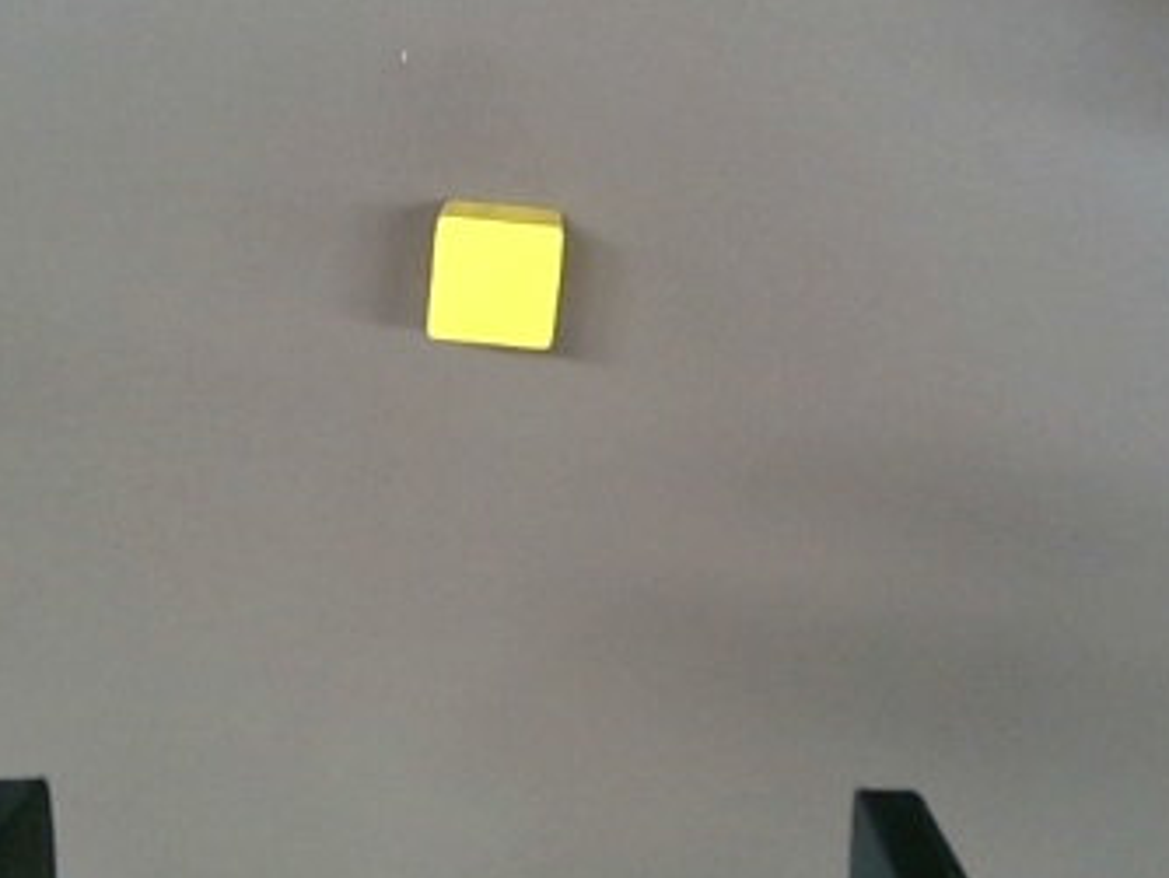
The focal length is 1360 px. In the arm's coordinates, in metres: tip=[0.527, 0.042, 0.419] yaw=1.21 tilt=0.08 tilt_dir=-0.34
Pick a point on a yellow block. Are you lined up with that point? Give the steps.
Yellow block: pixel (495, 271)
Spot straight below the gripper: (515, 300)
Offset right in the picture ≈ -0.008 m
Offset up in the picture ≈ 0.012 m
Picture right, in the arm's axes = (cos(yaw), sin(yaw)) = (cos(1.21), sin(1.21)) = (0.353, 0.936)
Picture up, in the arm's axes = (-sin(yaw), cos(yaw)) = (-0.936, 0.353)
Move = offset right × picture right + offset up × picture up = -0.008 × (0.353, 0.936) + 0.012 × (-0.936, 0.353) = (-0.014, -0.003) m
Target = tip + move = (0.527, 0.042) + (-0.014, -0.003) = (0.513, 0.039) m
Length of the move = √((-0.014)² + (-0.003)²) = 0.014 m
Lined up (within 0.02 m)? 0.014 < 0.02, so yes
